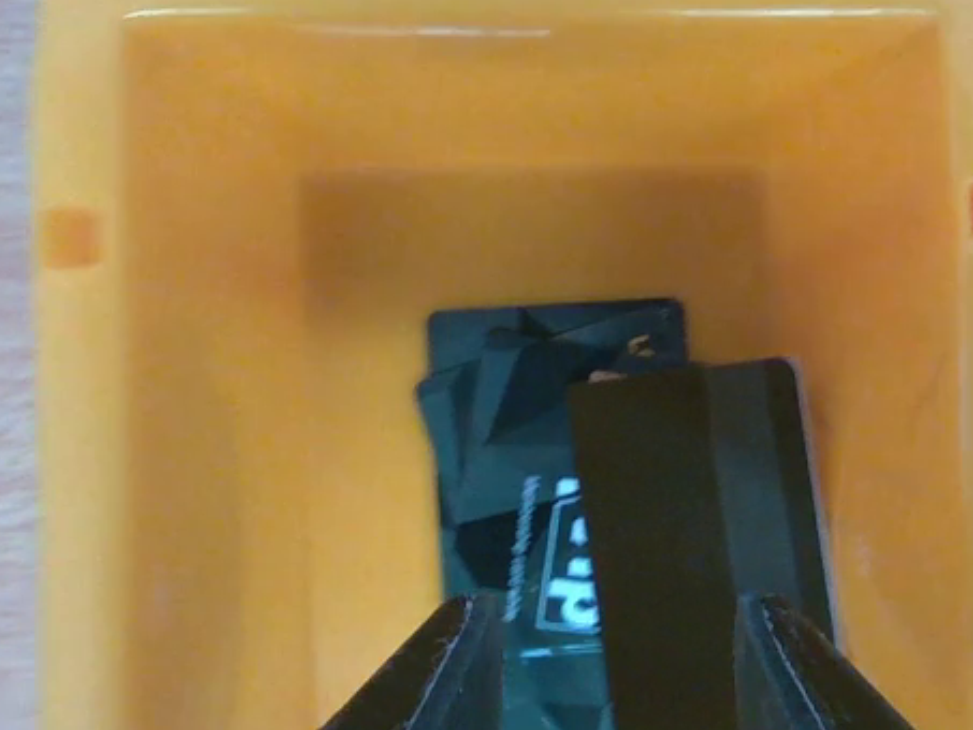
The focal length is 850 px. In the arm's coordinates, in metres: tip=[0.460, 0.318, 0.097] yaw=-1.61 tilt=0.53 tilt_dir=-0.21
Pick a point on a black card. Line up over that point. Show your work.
Black card: at (692, 456)
Where the gripper would land: (585, 539)
Offset right in the picture ≈ 0.018 m
Offset up in the picture ≈ 0.018 m
Picture right, in the arm's axes = (cos(yaw), sin(yaw)) = (cos(-1.61), sin(-1.61)) = (-0.039, -0.999)
Picture up, in the arm's axes = (-sin(yaw), cos(yaw)) = (0.999, -0.039)
Move = offset right × picture right + offset up × picture up = 0.018 × (-0.039, -0.999) + 0.018 × (0.999, -0.039) = (0.017, -0.019) m
New position = tip + move = (0.460, 0.318) + (0.017, -0.019) = (0.477, 0.299) m
Distance to move = √(0.017² + (-0.019)²) = 0.025 m
Lined up before moving (within 0.02 m)? 0.025 ≥ 0.02, so no
